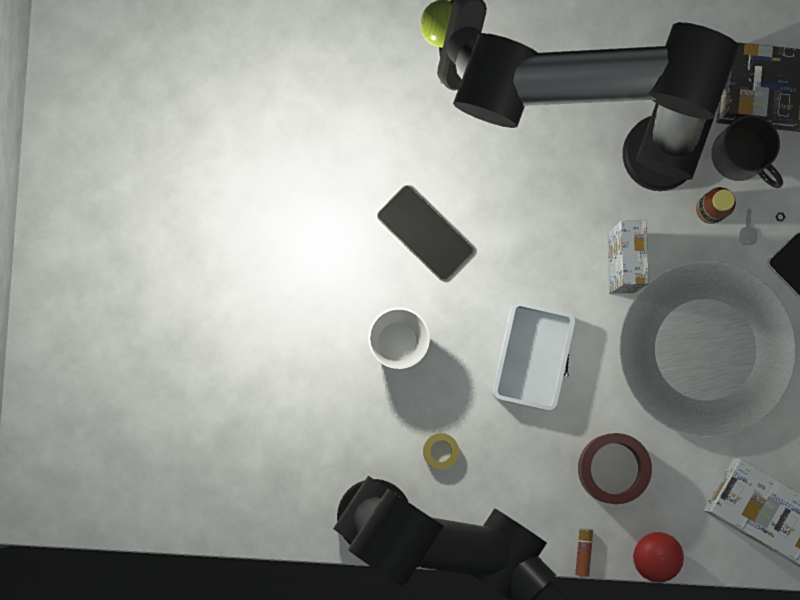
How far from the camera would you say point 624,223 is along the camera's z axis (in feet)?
9.911

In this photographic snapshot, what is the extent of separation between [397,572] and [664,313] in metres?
0.771

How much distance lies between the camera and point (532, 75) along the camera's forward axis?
103.14 inches

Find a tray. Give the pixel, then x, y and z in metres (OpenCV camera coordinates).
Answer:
[533, 356], at (0.200, 0.085, 3.166)

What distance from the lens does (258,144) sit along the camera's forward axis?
3185 mm

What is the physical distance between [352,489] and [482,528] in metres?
0.402

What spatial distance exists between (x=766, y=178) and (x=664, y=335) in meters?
0.281

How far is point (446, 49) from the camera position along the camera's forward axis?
2.784 m

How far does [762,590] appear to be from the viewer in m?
3.939

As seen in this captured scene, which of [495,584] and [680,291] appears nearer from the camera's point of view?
[495,584]

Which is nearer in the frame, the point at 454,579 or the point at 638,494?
the point at 638,494

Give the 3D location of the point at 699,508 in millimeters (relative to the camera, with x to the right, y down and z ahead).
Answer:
(448, 312, 3157)

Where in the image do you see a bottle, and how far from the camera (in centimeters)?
[715,205], 308.3 centimeters

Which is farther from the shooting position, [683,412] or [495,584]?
[683,412]

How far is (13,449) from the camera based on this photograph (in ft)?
10.306

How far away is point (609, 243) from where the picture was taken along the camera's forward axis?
3158mm

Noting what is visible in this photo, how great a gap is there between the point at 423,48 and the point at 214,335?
53.7 cm

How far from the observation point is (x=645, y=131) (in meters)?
3.164

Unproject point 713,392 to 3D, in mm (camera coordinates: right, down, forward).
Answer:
(470, 139, 3167)
